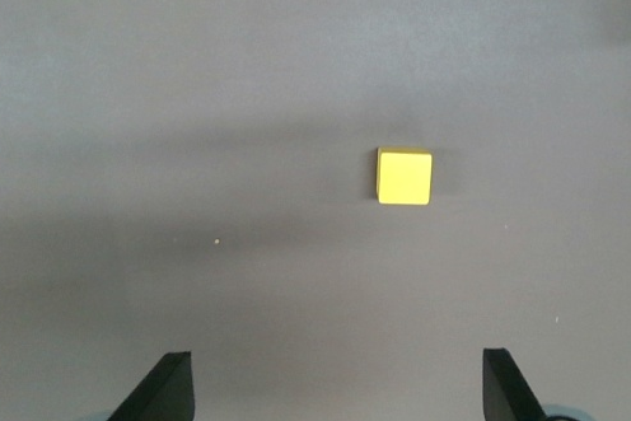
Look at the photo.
In the eye-in-hand camera, the up/down gap between the gripper's aim and the block @ [405, 176] is 2.7 centimetres up.
The gripper's remaining advance to be level with the block @ [405, 176] is 31.9 centimetres.
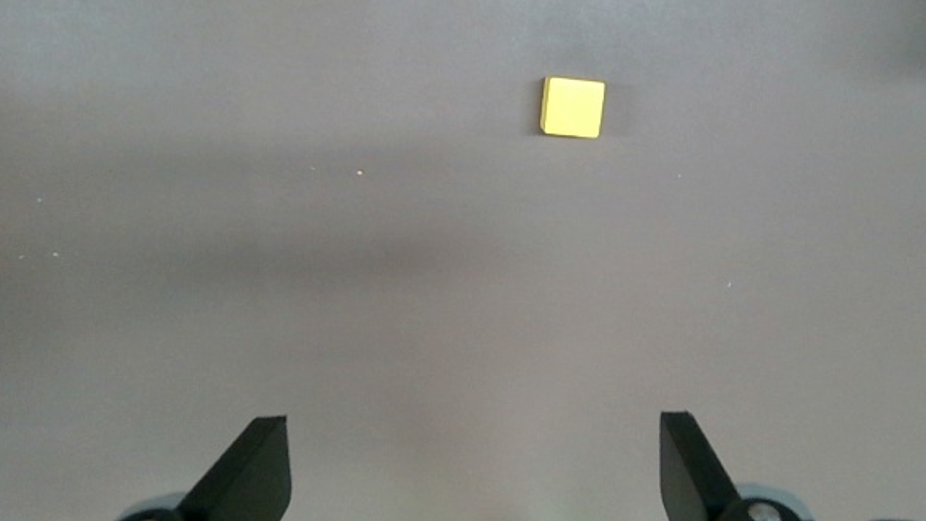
In the eye-in-hand camera, the up/down gap between the gripper's aim and the block @ [572, 108] is 9.1 centimetres up.
The gripper's remaining advance to be level with the block @ [572, 108] is 41.3 centimetres.
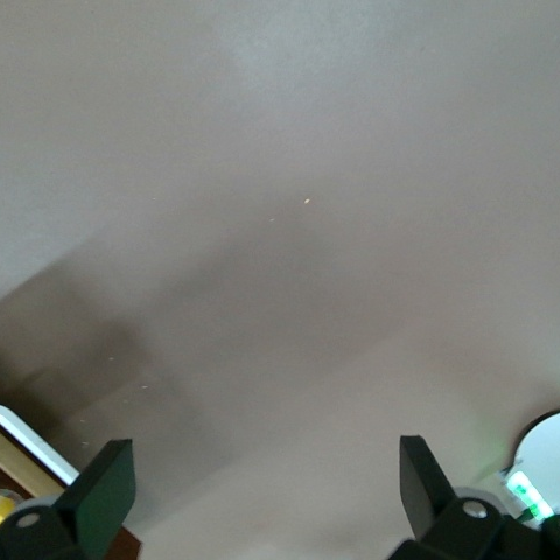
The gripper's remaining advance to be level with the handle @ [22, 436] is 24.5 centimetres.
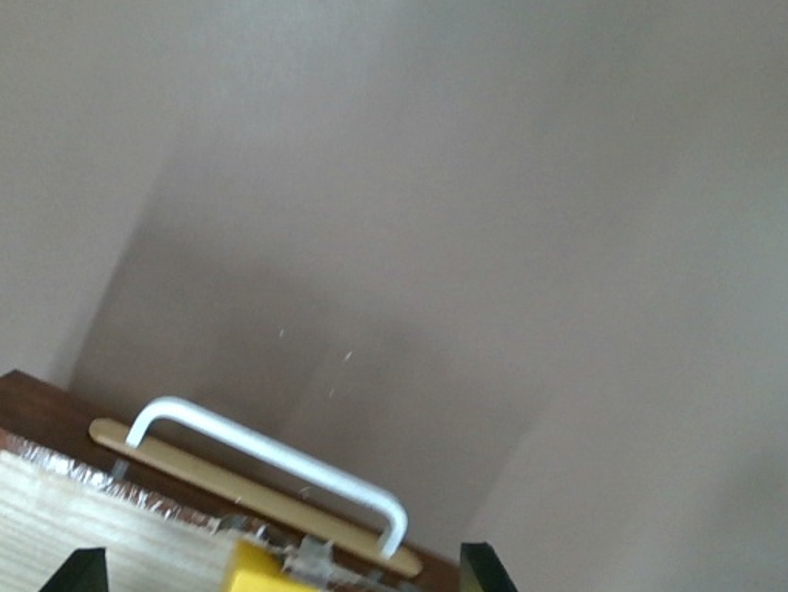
The gripper's remaining advance to be level with the handle @ [277, 453] is 16.3 centimetres.
